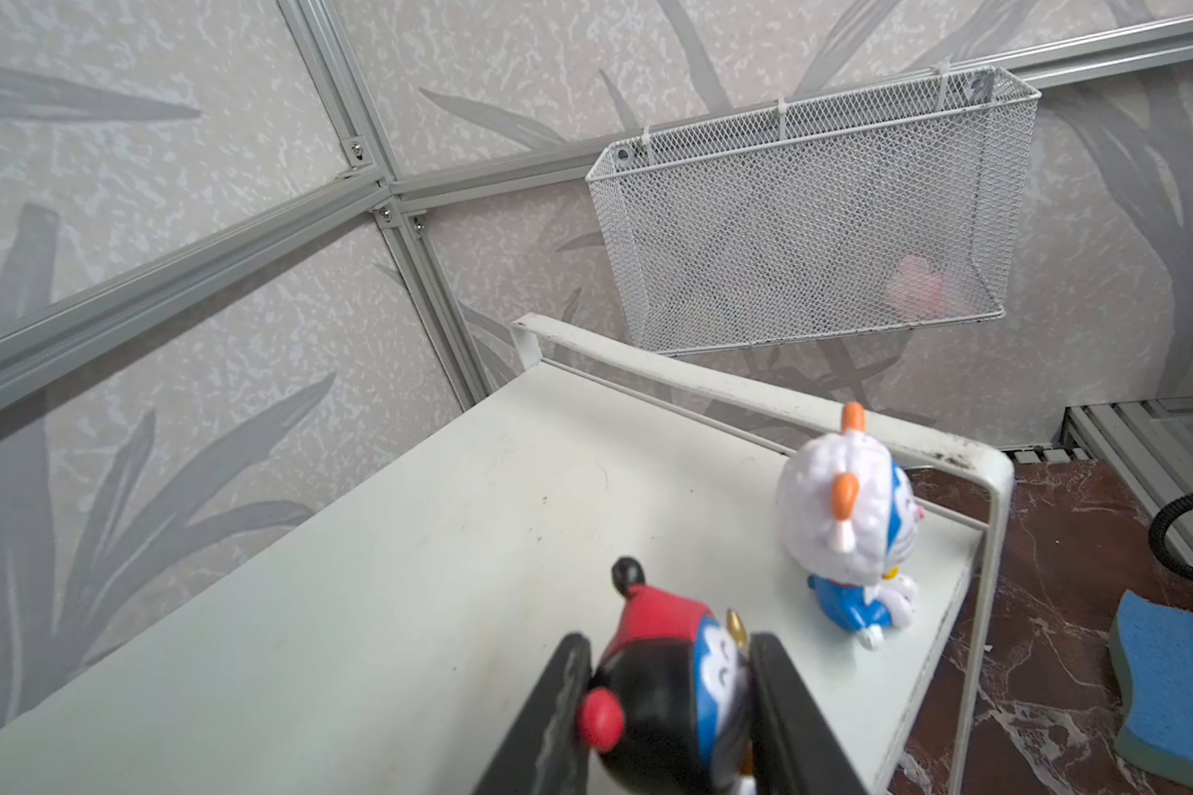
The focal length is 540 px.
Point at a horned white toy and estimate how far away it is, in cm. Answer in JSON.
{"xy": [847, 508], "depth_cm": 10.1}
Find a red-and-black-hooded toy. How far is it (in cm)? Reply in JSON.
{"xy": [667, 701], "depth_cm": 7.9}
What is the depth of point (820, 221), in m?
0.484
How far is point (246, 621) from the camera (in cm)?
16.6
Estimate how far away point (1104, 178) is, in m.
0.508
